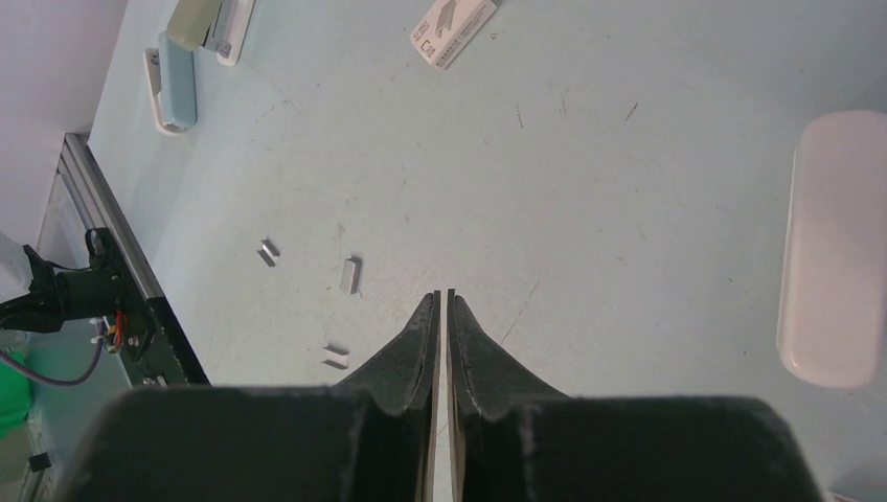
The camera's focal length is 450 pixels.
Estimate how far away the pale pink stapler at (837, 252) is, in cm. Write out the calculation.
True span ≈ 10.4 cm
Opposite edges: (826, 387), (850, 111)
Span in pixels = √((850 - 826)² + (387 - 111)²) = 277 px
Distance from the camera = focal length · true span / span in pixels = 450 · 10.4 / 277 = 16.9 cm
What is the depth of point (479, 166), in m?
0.300
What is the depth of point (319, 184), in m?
0.388
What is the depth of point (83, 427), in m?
0.714
